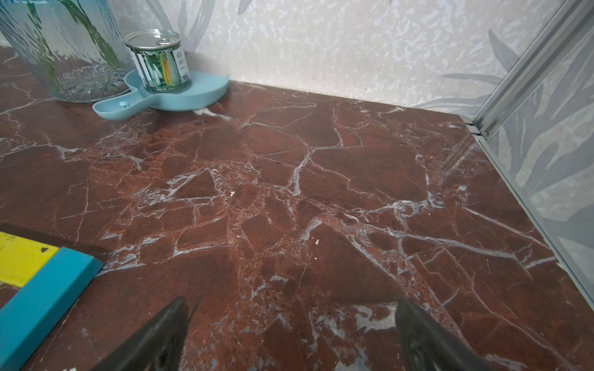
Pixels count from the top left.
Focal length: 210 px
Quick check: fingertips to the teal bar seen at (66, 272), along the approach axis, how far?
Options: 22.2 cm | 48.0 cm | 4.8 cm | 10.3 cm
4.8 cm
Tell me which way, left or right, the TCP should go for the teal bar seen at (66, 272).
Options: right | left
left
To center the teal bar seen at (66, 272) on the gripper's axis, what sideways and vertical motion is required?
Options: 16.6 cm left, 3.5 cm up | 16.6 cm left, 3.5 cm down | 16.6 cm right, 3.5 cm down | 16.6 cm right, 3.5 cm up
16.6 cm left, 3.5 cm down
